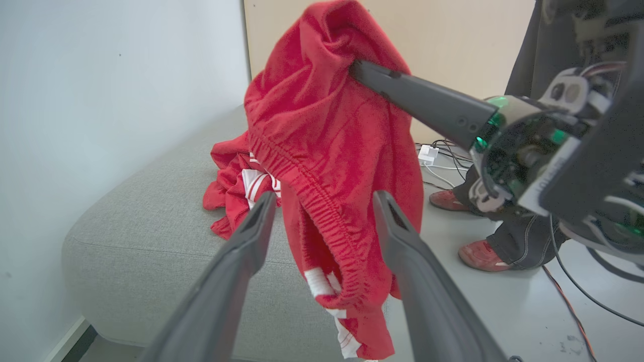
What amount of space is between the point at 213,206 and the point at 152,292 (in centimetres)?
14.9

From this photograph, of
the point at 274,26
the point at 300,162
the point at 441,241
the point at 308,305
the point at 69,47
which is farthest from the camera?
the point at 274,26

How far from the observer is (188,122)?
32.87 inches

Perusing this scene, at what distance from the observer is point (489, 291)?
676 mm

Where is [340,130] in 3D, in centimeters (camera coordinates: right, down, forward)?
(1.2, -2.7, 14.9)

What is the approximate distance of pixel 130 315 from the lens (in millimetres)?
371

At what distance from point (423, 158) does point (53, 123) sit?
1501 mm

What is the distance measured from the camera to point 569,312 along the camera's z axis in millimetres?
605

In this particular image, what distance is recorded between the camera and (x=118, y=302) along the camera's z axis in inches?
14.32

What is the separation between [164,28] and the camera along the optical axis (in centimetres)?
67.6

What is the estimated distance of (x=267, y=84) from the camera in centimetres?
15.5

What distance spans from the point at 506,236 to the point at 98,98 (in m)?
1.09

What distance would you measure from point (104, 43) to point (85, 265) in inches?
17.99

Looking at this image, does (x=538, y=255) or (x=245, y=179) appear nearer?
(x=245, y=179)

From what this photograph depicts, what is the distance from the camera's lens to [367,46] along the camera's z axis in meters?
0.14

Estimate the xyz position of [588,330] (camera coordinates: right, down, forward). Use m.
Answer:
(0.664, 0.385, 0.559)

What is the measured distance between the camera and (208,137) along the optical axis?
64.8cm

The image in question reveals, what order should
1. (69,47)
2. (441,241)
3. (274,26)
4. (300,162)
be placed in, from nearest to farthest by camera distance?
(300,162), (69,47), (441,241), (274,26)

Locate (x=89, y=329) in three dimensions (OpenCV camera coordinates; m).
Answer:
(-0.494, 0.329, 0.494)

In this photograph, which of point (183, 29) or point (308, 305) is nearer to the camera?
point (308, 305)

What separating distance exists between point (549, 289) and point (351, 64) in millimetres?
911

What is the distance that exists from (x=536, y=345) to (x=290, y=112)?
78.6 cm

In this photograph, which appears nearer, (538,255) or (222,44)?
(538,255)
